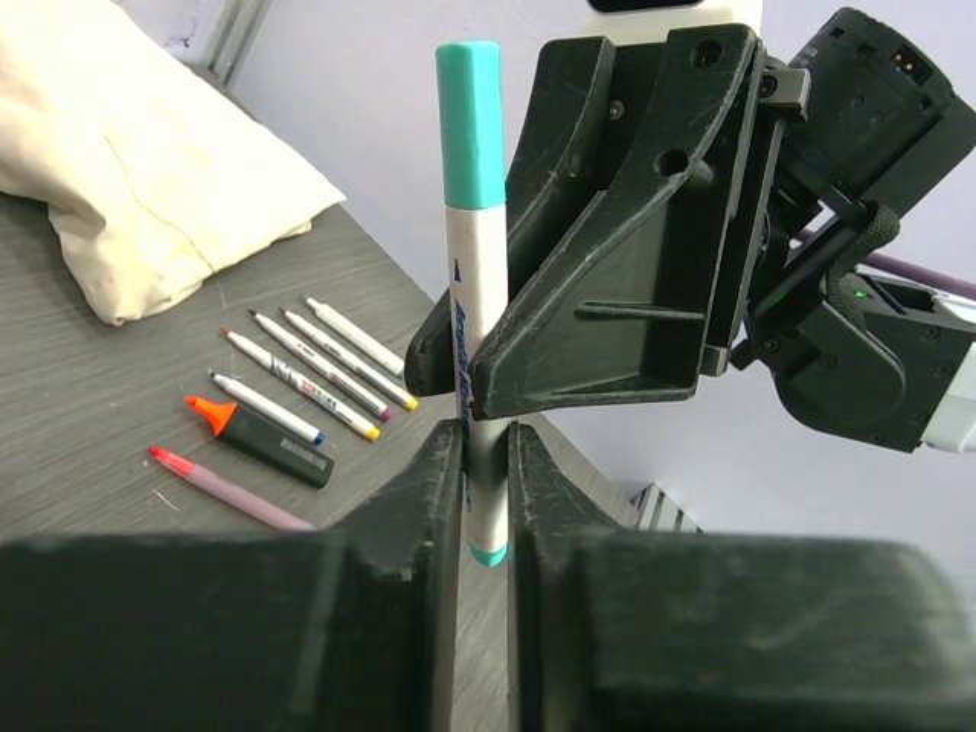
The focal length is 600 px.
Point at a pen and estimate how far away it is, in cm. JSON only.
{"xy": [269, 327], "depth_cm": 45.5}
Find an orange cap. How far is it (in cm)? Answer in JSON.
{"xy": [218, 415], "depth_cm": 36.2}
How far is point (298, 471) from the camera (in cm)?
37.7
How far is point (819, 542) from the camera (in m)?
0.035
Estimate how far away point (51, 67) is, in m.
0.400
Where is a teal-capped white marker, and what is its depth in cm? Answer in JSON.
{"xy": [468, 67], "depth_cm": 10.9}
